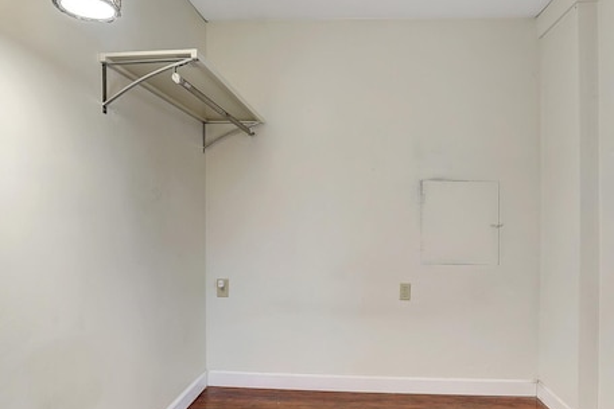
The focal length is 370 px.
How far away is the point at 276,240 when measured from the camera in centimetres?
254

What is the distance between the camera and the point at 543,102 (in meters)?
2.32

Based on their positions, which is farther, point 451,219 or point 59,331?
point 451,219

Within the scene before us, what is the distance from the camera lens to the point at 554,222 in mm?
2155

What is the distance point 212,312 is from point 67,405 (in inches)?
47.2

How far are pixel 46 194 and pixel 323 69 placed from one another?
1.79 meters

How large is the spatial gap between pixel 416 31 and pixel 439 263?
1548 mm

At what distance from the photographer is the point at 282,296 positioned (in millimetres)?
2525

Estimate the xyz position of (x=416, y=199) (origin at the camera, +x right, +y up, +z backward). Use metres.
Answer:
(0.74, 0.03, -2.42)

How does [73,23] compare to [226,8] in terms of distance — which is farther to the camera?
[226,8]

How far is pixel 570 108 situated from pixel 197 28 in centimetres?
232

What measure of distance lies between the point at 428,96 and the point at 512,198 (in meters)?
0.87

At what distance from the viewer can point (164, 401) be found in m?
2.05

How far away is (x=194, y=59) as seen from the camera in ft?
4.87

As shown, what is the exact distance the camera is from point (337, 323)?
2.47 meters

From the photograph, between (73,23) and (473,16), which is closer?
(73,23)

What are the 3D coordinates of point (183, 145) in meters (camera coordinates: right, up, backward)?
(-0.73, 0.34, -2.30)

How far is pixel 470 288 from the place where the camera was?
236 cm

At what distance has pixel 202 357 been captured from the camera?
8.25 ft

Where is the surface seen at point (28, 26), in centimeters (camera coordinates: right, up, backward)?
(-88, 57, -128)

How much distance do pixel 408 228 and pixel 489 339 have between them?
2.98 feet
